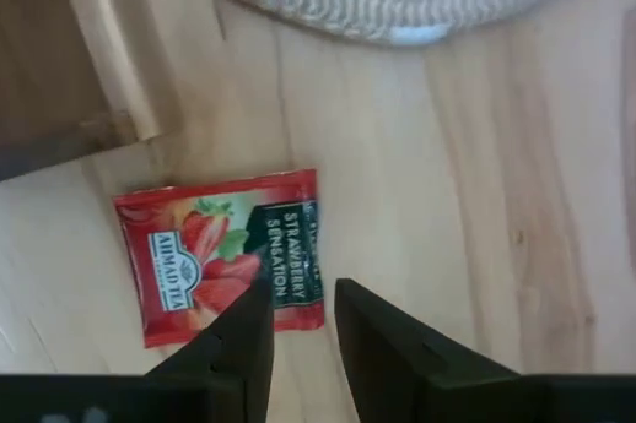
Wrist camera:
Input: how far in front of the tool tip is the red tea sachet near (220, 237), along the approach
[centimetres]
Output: 4.2cm
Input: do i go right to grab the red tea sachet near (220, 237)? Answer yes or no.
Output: No
